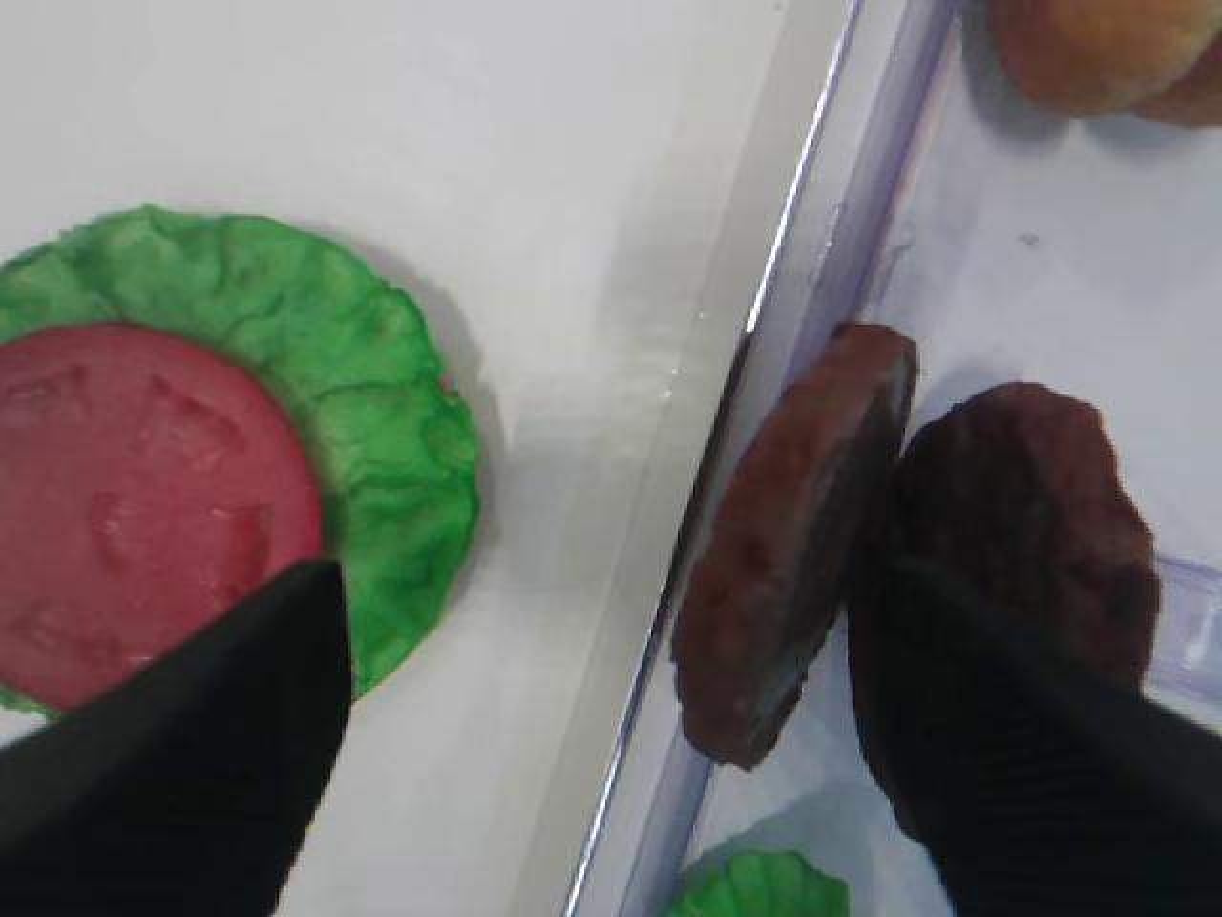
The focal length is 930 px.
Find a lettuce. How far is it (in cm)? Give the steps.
Position in the image: (270, 295)
Opposite edges: (104, 218), (458, 569)
Apparent size = √((458 − 104)² + (569 − 218)²) = 499 px
Real size ≈ 10.3 cm
Depth = focal length × real size ÷ apparent size = 930 × 10.3 ÷ 499 = 19.2 cm
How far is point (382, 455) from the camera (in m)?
0.20
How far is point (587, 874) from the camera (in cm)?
23.5
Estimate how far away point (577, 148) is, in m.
0.21
